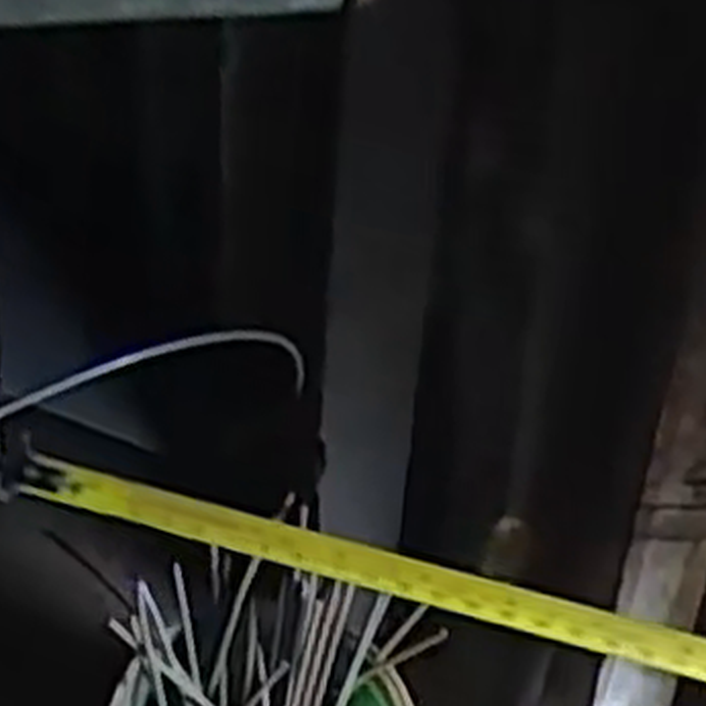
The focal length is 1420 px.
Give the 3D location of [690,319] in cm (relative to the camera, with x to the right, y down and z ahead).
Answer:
(19.8, -1.9, 85.1)

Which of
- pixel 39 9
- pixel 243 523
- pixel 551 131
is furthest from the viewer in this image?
pixel 551 131

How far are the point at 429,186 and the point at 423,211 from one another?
0.049ft

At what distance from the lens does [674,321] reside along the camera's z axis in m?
0.852

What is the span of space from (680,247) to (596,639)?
458 mm

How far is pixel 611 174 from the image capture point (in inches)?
31.42

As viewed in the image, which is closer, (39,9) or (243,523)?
(243,523)

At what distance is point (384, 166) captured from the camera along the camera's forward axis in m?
0.790

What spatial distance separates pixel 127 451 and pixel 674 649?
644 mm

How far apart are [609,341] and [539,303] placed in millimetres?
51

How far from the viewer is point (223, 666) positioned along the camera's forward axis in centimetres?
87.9

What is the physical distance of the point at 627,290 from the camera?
84.3cm

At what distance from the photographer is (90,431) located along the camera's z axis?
96.8 cm

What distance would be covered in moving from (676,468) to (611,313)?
9.9 centimetres

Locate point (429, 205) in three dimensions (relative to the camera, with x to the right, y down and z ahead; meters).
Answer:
(0.042, -0.082, 0.806)

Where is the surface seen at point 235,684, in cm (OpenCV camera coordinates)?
(-7.4, 21.0, 88.2)

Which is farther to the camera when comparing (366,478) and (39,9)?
(366,478)

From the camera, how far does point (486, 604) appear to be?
0.398 metres

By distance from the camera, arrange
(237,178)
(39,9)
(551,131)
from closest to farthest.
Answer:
1. (39,9)
2. (551,131)
3. (237,178)

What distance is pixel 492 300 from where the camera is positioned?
2.790ft

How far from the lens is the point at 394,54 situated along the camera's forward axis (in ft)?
2.473

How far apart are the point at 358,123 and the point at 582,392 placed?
0.227 metres

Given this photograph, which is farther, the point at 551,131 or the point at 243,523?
the point at 551,131
